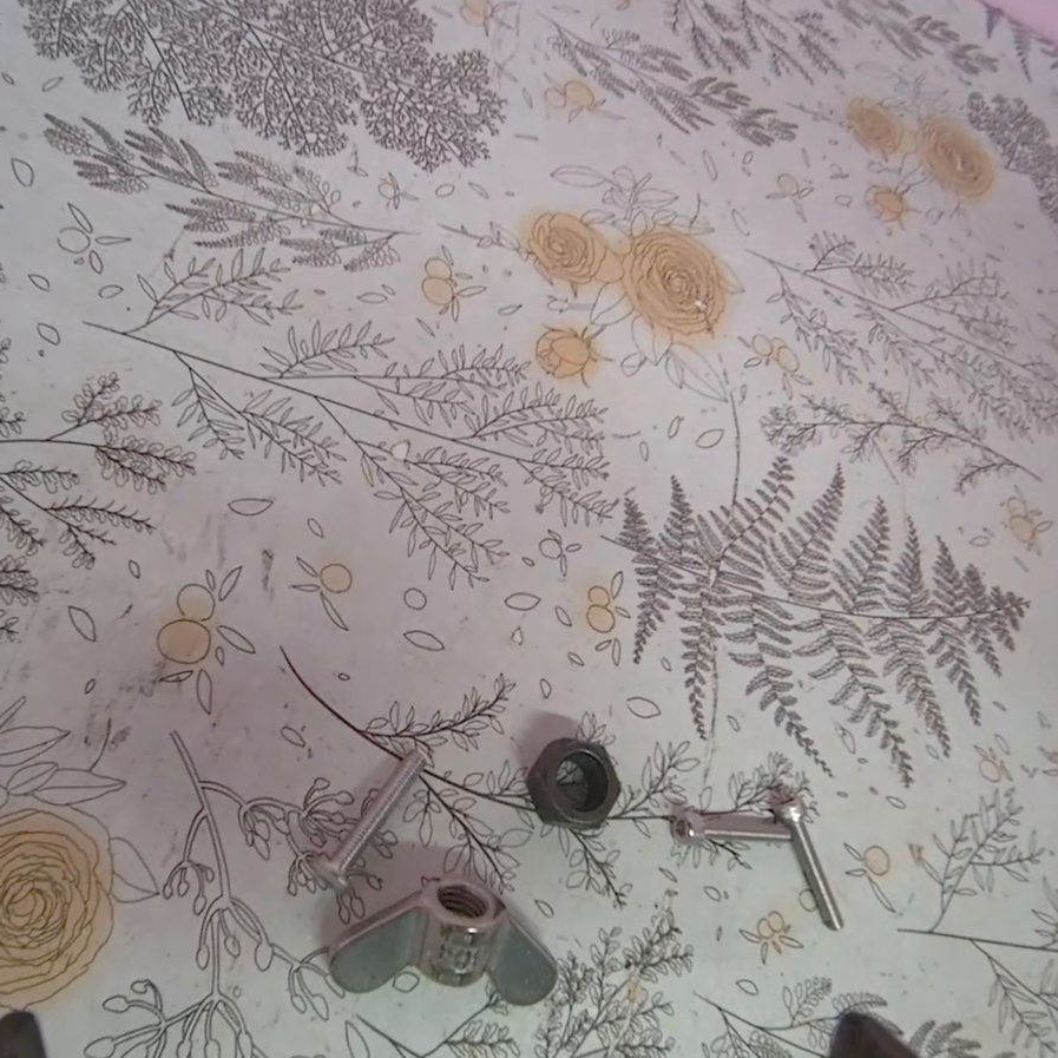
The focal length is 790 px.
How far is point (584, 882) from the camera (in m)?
0.210
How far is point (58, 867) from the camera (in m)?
0.181
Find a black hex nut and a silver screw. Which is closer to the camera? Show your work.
Black hex nut: at (571, 777), depth ≈ 21.6 cm
Silver screw: at (327, 866), depth ≈ 18.9 cm
Depths: 18.9 < 21.6
Answer: silver screw
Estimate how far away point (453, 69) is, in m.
0.282
